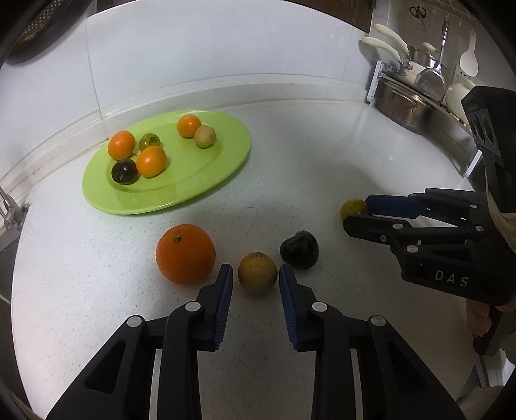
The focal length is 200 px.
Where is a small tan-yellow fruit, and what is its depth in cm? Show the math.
Location: (257, 272)
Opposite edges: (242, 258), (271, 287)
Apparent size = √((271 − 242)² + (287 − 258)²) = 41 px
Actual size ≈ 2.5 cm
Depth = focal length × actual size ÷ apparent size = 200 × 2.5 ÷ 41 = 12.2 cm
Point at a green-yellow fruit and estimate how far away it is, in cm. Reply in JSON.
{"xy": [353, 208], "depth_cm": 15.4}
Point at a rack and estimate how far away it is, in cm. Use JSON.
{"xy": [372, 83], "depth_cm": 42.4}
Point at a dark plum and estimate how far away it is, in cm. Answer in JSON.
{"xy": [299, 249], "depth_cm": 12.8}
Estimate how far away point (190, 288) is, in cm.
12.7
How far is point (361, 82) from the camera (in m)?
0.445
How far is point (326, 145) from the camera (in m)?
0.263
